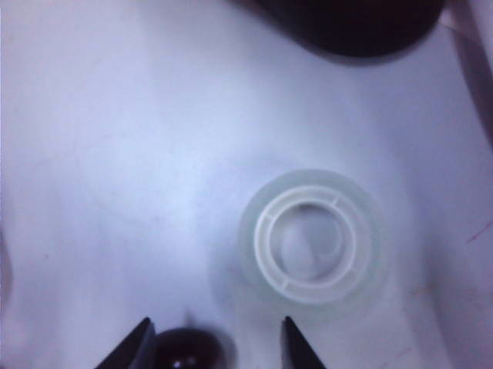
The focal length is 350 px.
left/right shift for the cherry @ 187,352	1.1 centimetres to the left
